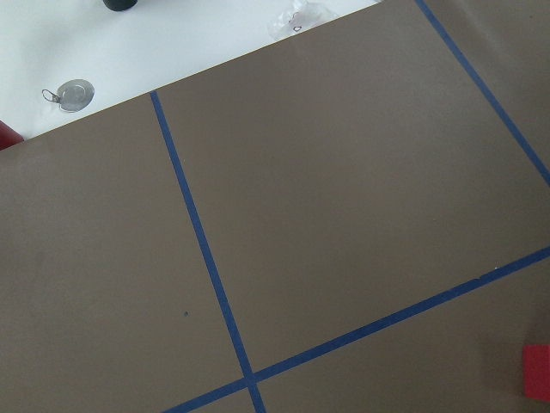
The camera is separated from the surface at (430, 96) by 20.2 inches.
Along the camera's viewing axis, the surface at (477, 247) is 17.6 inches out.
Out of the surface at (372, 346) and the surface at (376, 115), closest to the camera is the surface at (372, 346).
The distance between the camera and the surface at (50, 110) comes out to 27.0 inches.
Depth-wise, the surface at (45, 78) exceeds the surface at (423, 191) by 9.3 inches.
Measured point to point, the surface at (376, 115) and the surface at (430, 96) are 2.9 inches apart.
